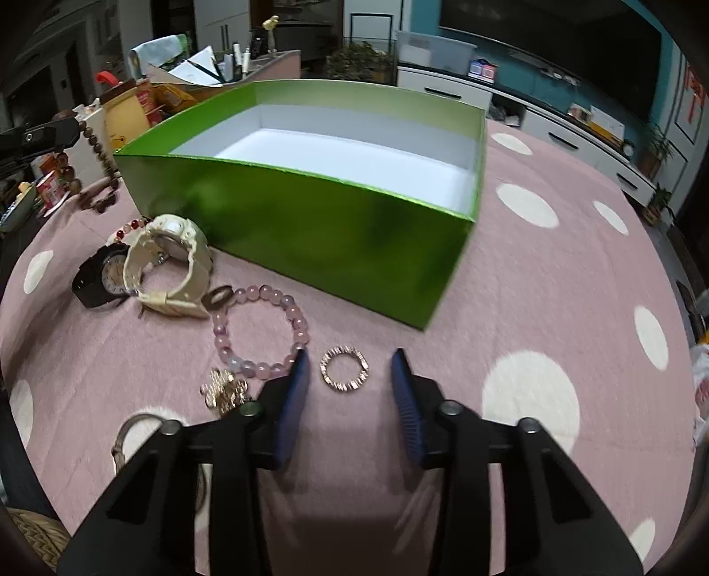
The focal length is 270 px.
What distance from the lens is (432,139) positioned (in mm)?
243

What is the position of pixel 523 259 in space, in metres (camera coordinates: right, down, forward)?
(0.131, -0.021, 0.176)

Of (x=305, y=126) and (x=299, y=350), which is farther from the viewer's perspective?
(x=305, y=126)

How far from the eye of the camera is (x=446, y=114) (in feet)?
0.71

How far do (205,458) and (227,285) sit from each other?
4.25 inches

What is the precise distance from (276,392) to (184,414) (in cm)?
6.4

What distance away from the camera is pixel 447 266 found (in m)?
0.10

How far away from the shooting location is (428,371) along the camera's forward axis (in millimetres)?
127

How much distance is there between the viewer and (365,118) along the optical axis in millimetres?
252

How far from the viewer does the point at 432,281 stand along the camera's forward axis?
110 mm

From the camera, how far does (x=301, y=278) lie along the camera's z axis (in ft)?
0.51

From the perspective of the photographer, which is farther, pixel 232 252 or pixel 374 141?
pixel 374 141

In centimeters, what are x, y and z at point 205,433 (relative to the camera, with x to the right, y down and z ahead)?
(-4.4, 4.4, 6.6)

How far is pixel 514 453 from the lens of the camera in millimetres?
58

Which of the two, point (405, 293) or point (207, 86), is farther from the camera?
point (207, 86)

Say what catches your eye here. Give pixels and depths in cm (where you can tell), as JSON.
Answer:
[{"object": "tabletop", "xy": [554, 275], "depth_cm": 16.8}, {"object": "small rose-gold ring", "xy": [345, 368]}, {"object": "black watch", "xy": [99, 279]}, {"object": "shiny green cardboard box", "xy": [310, 231], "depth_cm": 12.0}, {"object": "cream plastic watch", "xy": [170, 261], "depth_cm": 16.7}]

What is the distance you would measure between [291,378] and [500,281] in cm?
14.4

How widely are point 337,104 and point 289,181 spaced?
21.7 centimetres
